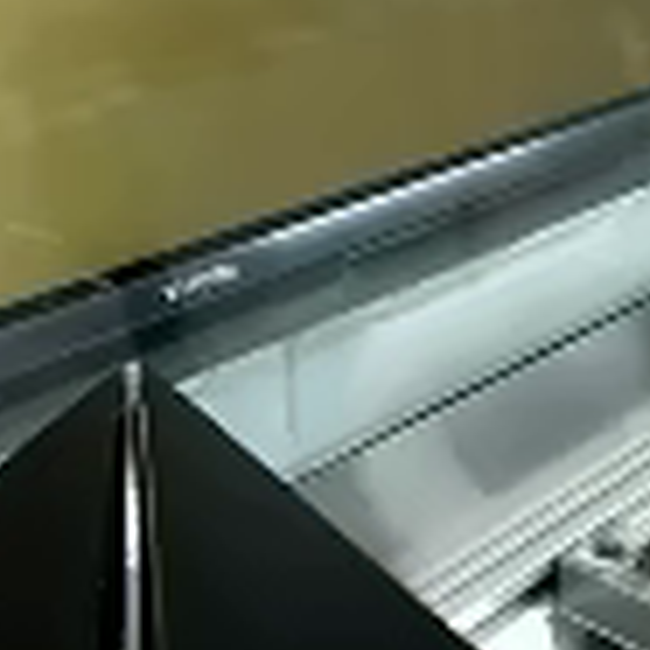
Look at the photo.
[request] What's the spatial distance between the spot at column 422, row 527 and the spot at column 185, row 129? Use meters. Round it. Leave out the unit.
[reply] 0.15
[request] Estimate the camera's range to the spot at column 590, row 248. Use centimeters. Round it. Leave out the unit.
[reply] 57
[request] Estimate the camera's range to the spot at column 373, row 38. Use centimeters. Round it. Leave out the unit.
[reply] 48
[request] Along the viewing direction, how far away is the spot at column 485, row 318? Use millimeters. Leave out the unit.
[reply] 531
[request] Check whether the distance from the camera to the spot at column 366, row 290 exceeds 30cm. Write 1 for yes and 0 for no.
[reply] 1
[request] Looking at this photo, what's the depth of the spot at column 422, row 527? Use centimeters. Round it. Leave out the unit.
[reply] 51
